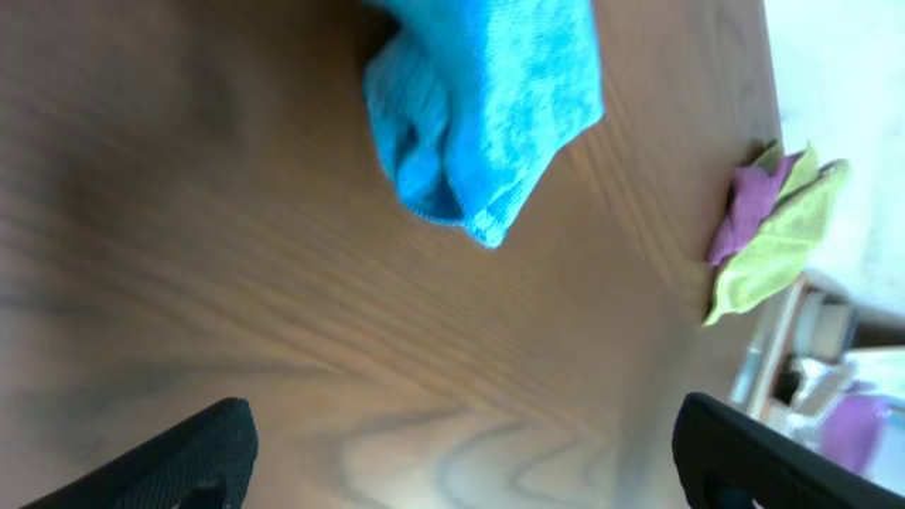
### What is the depth gap between the gripper fingertips and the cloth located at (x=485, y=77), along the approach direction only?
4.7 inches.

### Compute the x-y correction (tool frame, no approach) needed to point the gripper at the cloth located at (x=485, y=77).
Right by 0.5 inches, up by 2.2 inches.

